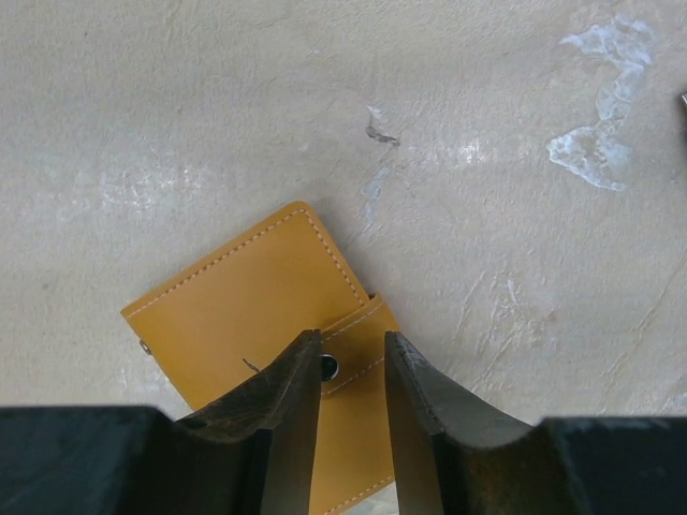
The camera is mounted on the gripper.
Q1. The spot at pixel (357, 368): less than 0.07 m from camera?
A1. Nope.

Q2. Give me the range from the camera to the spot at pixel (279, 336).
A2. 0.161 m.

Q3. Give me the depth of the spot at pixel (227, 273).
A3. 0.159 m.

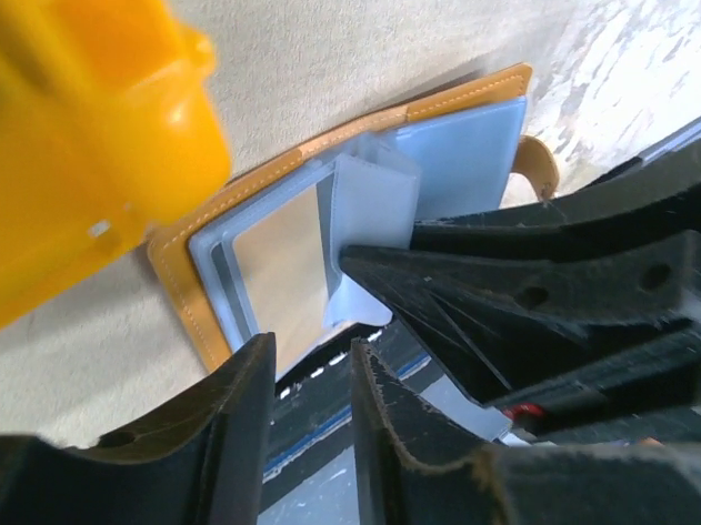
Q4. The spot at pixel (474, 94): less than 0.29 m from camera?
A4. Yep.

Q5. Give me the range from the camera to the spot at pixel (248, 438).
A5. 0.095 m.

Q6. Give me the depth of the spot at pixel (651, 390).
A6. 0.127 m.

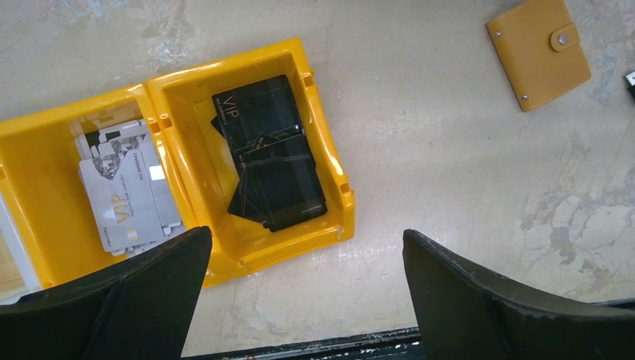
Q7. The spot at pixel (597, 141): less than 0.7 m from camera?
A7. Yep.

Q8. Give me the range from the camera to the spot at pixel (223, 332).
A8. 0.336 m.

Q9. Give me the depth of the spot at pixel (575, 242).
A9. 0.375 m.

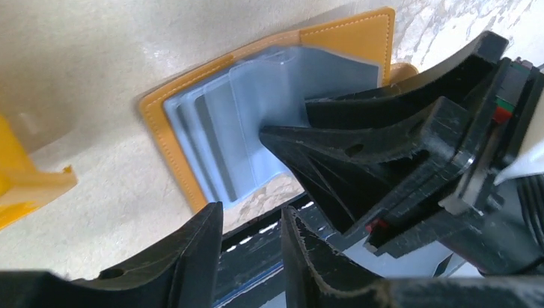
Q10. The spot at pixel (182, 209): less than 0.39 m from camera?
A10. Yep.

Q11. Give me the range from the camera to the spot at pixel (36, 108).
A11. 0.139 m.

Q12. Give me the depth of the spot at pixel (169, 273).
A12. 0.070 m.

